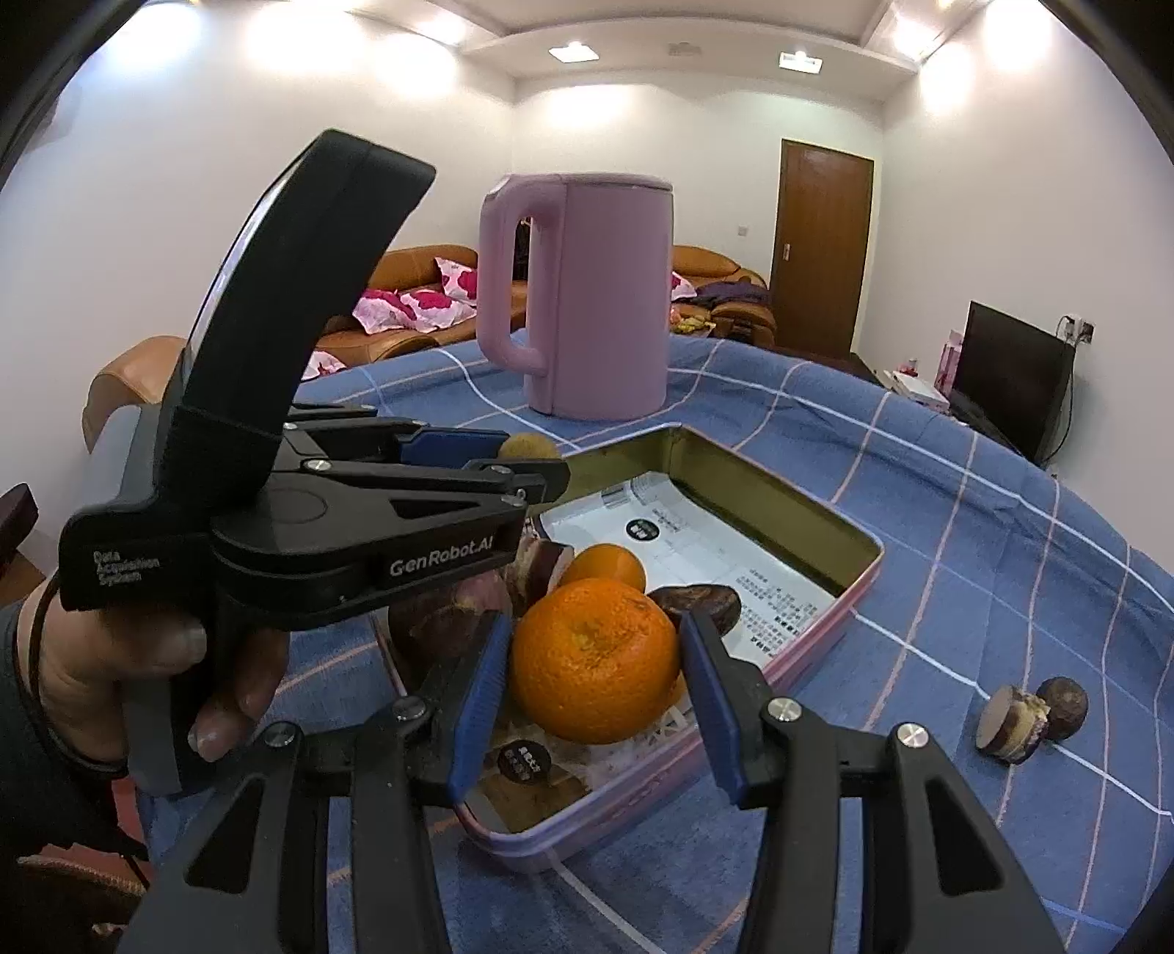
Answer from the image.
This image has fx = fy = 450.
0.02 m of clearance, enough for the orange fruit at (593, 657)? Yes or no?
no
Which is closer to the camera if you compare the handle at (540, 197) and the blue checked cloth at (943, 614)?
blue checked cloth
Which one is less deep in the scene, the pink cartoon-printed paper tub at (703, 514) or the orange fruit at (593, 657)?
orange fruit
